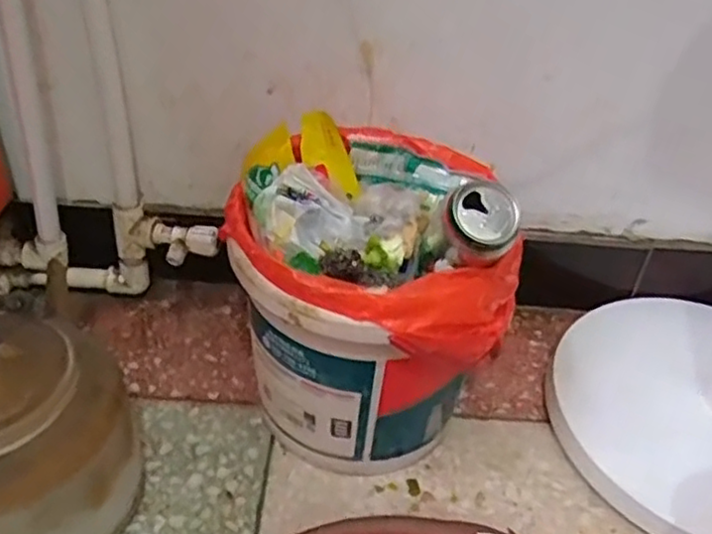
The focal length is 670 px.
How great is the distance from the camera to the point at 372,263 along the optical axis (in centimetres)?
59.3

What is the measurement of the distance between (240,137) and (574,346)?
0.465 meters

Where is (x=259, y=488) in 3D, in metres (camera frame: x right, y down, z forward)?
(-0.098, 0.224, 0.681)

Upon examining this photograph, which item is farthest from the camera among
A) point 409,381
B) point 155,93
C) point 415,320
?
point 155,93

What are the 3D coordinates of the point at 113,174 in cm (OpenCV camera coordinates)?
(-29.0, -11.1, 80.8)

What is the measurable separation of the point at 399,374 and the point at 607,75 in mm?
490

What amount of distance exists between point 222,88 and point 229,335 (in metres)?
0.299

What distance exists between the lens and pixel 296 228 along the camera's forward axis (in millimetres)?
609

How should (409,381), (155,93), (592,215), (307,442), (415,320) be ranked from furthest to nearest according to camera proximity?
(592,215) > (155,93) > (307,442) > (409,381) > (415,320)

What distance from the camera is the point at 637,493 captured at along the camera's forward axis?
2.175 ft

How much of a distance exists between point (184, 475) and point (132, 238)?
0.294 metres

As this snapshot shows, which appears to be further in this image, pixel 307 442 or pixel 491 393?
pixel 491 393

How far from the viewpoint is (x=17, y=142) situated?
782 millimetres

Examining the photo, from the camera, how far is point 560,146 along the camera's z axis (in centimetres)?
83.5

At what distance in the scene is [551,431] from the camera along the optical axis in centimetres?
75.6

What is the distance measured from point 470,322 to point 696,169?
52.7 centimetres

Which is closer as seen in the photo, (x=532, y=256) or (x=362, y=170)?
(x=362, y=170)

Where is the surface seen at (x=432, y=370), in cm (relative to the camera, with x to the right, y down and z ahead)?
(6.7, 9.0, 58.4)

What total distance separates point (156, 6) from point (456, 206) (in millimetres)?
401

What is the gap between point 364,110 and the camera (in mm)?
762

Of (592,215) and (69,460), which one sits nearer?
(69,460)

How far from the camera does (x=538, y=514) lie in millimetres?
688

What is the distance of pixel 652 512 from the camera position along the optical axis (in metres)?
0.649
